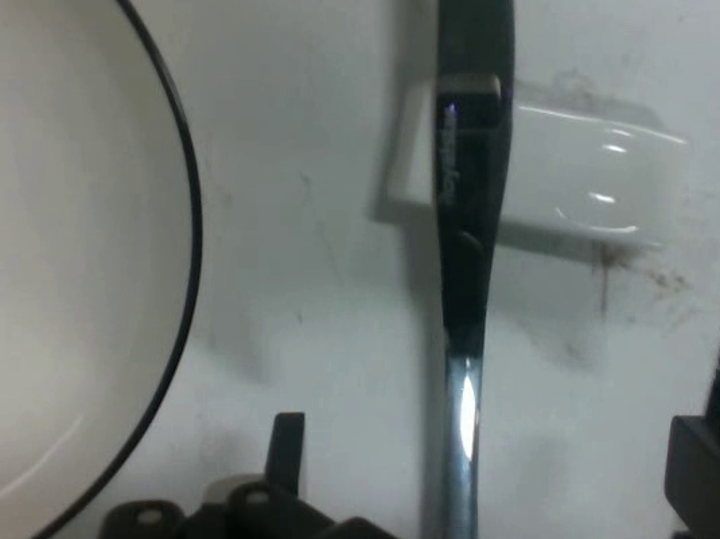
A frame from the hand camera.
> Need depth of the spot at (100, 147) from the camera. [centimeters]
It's 21.4 centimeters away.
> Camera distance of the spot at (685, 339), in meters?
About 0.240 meters from the camera.
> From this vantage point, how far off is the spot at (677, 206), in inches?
Roughly 8.6 inches.
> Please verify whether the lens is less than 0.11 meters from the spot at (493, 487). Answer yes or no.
No
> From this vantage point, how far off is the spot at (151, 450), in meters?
Somewhere near 0.225 meters.
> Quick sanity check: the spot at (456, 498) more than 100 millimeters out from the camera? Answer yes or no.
Yes
